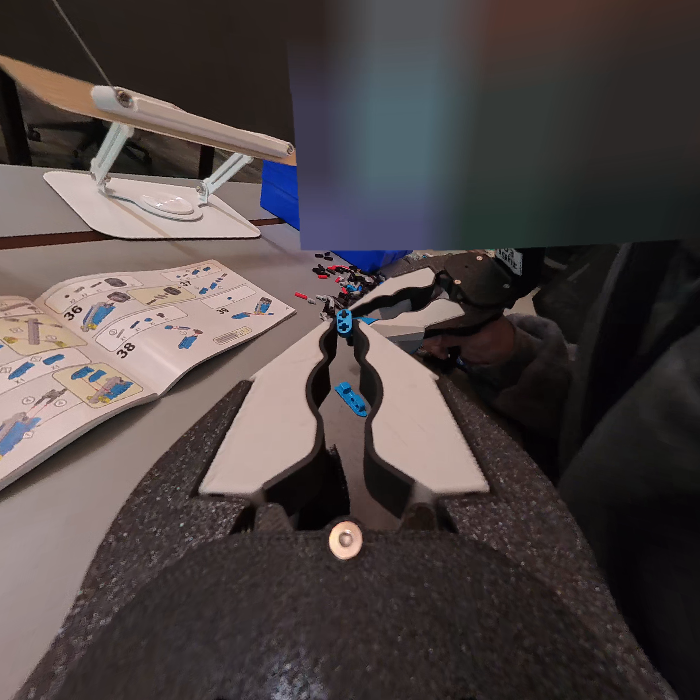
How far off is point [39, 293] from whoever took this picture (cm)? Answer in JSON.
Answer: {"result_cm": 23.4}
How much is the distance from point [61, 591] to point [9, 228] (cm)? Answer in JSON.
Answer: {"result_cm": 32.3}
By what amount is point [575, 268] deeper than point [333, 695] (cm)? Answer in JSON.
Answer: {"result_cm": 124.6}
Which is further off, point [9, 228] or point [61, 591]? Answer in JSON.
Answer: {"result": "point [9, 228]"}
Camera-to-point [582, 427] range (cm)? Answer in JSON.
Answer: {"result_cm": 25.1}
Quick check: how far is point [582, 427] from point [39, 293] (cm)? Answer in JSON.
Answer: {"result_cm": 46.0}
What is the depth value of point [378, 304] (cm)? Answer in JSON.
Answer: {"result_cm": 28.3}
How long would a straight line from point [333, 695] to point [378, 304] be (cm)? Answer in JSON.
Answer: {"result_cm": 26.3}
